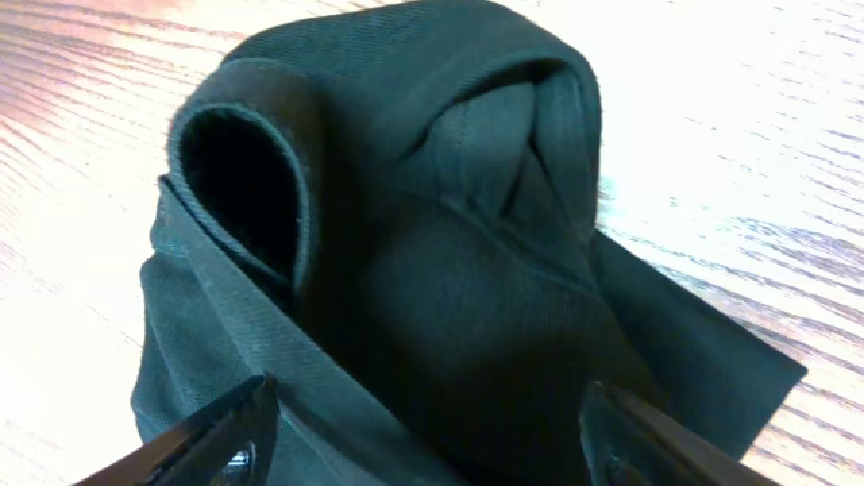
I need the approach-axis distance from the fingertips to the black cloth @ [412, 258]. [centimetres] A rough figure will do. About 6 centimetres
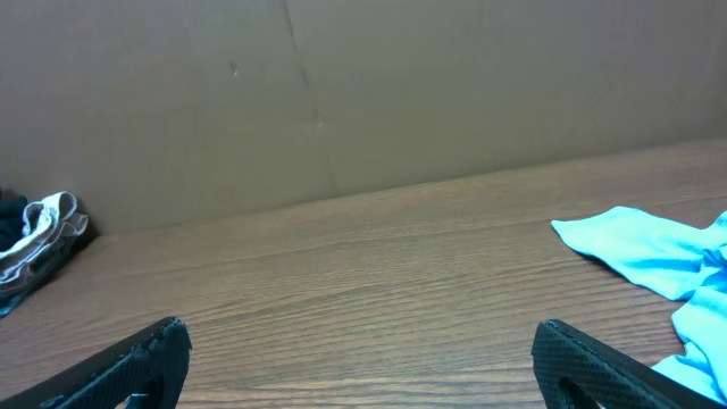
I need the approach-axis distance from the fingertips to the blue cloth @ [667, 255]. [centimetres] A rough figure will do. About 22 centimetres
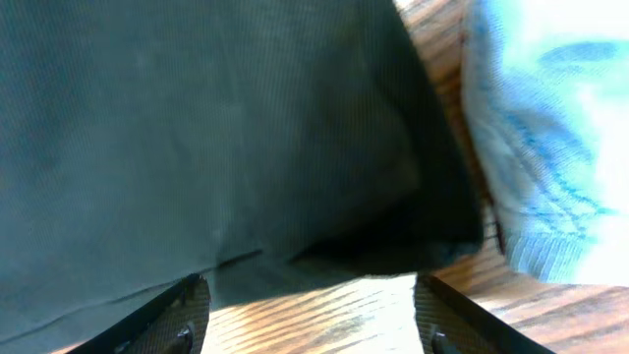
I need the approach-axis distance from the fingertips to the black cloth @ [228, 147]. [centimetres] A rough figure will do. About 2 centimetres
